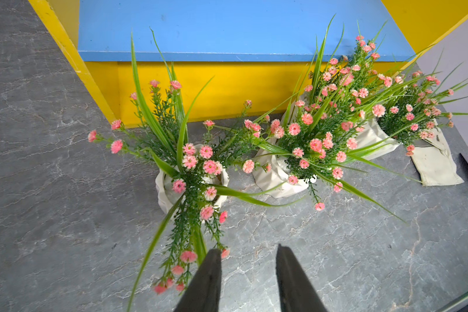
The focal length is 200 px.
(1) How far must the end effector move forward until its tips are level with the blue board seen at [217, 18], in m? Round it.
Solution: That'd be 0.23m.
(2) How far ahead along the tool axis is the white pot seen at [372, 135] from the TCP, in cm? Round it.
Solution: 27cm more.
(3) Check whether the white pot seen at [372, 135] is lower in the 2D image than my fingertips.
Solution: No.
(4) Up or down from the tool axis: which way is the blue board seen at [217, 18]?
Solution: Move the gripper up.
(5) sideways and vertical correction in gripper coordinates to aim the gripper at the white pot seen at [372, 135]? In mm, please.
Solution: It's 230mm right and 54mm down in the gripper's frame.
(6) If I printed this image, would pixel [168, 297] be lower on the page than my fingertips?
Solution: Yes.
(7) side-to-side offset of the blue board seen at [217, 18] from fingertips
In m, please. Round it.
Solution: My estimate is 0.04m left.
